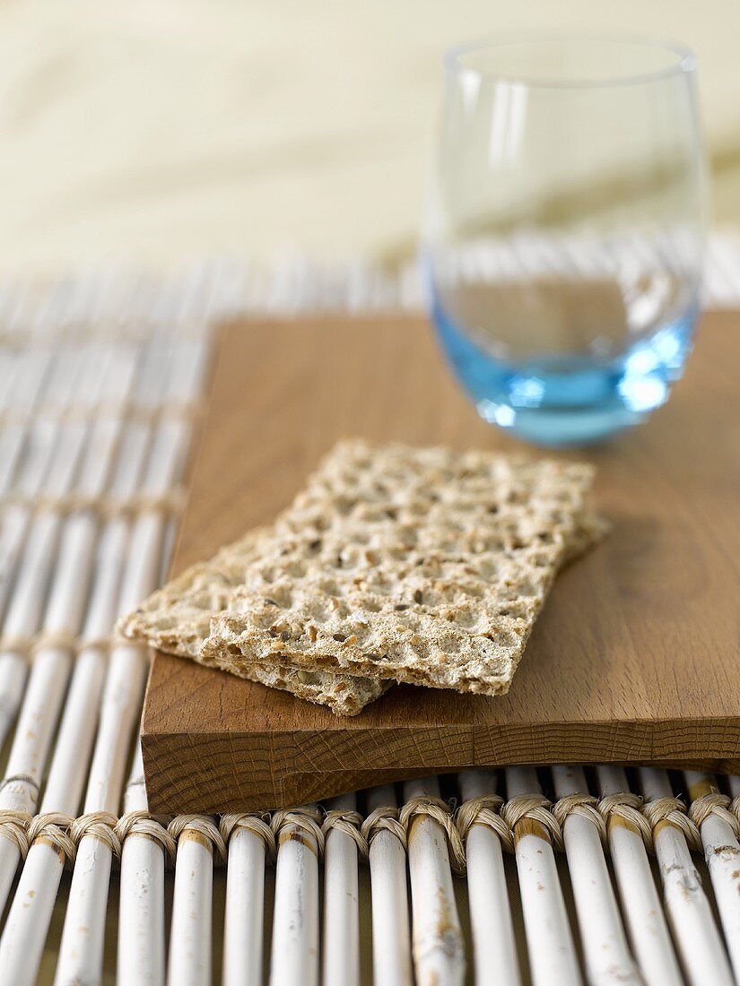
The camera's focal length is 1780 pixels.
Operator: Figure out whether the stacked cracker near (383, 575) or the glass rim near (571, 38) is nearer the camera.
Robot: The stacked cracker.
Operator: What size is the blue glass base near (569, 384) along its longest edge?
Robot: Roughly 5.9 centimetres.
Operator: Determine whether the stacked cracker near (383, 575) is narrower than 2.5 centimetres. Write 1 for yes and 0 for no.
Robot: 0
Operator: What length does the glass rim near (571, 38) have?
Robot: Roughly 6.7 centimetres.
